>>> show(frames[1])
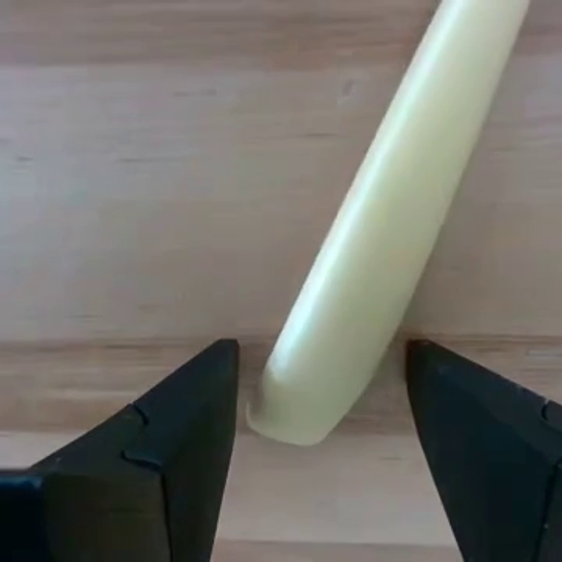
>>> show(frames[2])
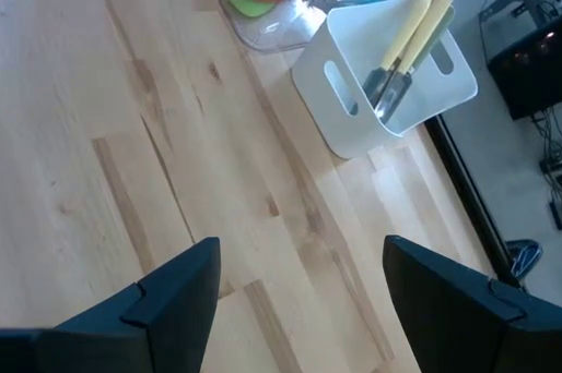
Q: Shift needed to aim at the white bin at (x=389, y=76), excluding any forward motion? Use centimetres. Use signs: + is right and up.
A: +11.4, +4.0
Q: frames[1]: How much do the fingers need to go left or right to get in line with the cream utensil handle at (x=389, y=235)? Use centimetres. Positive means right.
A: +0.8
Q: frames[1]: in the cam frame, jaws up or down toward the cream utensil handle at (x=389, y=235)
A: up
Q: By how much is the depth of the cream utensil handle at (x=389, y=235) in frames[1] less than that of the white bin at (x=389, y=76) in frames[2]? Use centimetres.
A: 30.9
